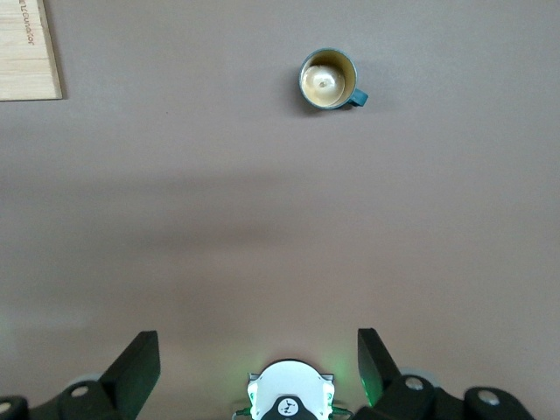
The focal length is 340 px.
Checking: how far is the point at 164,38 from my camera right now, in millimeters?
About 556 mm.
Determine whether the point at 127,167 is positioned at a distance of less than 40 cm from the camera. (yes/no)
No.
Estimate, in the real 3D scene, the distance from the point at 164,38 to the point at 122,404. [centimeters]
About 58.0 cm.
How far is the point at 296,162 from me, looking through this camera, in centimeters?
About 60.3 cm.
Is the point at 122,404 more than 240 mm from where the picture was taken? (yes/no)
No.
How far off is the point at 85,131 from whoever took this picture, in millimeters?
About 604 mm.
